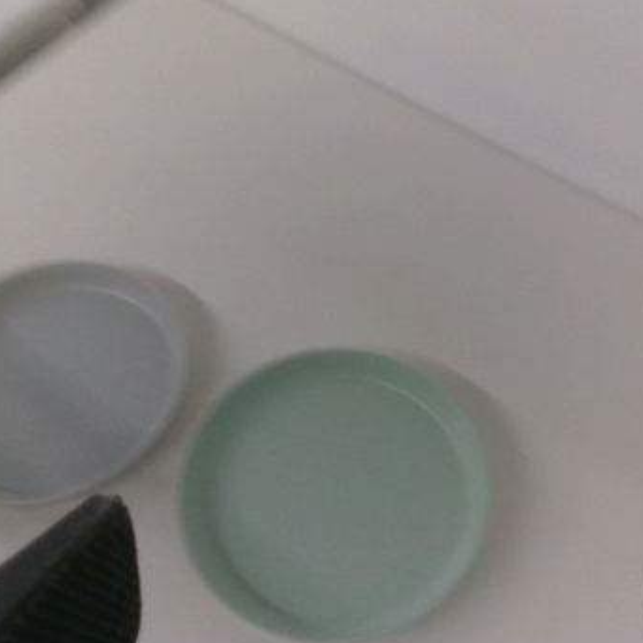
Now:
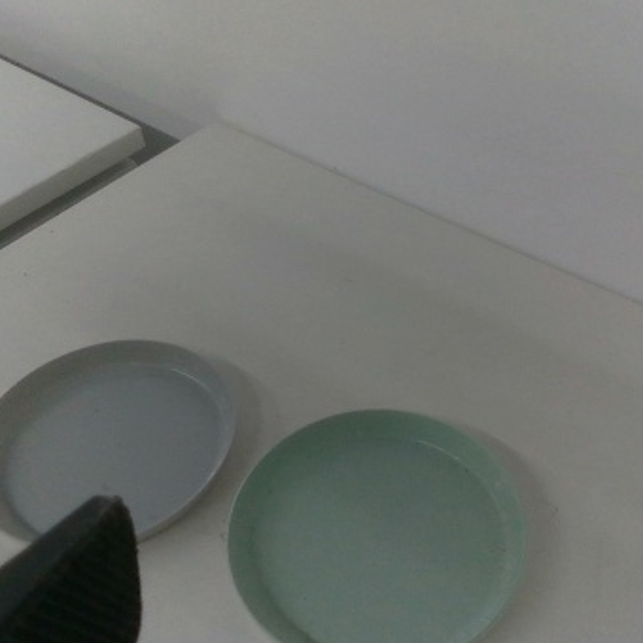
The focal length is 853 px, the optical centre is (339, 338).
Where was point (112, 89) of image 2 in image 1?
out of view
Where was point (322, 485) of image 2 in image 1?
[280, 429]
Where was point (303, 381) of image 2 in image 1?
[262, 307]
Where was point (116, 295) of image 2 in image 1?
[58, 201]
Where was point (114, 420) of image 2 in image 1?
[59, 353]
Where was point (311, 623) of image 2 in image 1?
[265, 583]
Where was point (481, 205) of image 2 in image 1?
[462, 95]
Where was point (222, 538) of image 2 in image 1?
[173, 488]
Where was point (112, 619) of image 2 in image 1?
on the gripper
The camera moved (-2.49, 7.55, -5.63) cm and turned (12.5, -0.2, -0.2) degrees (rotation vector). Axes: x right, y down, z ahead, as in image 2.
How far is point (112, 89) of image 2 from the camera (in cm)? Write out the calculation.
Same point in image 1: out of view, so can't triangulate
Depth by eye ≈ 102.4 cm
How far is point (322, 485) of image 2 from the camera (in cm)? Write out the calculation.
Same point in image 1: (280, 429)
Lens distortion: small
Without the rotation = (280, 429) rotated by (-12.5, 0.2, 0.2) degrees = (280, 625)
Disparity in y = 625 − 485 = 140 px
Pixels from centre = 625 − 338 = 287 px
Depth = (focal length × move down − pixels from centre × move ahead) ÷ disparity = (853 × 7.55 − 287 × (-5.63)) ÷ 140 = (6440.15 − (-1615.81)) ÷ 140 = 8055.96 ÷ 140 = 57.5 cm
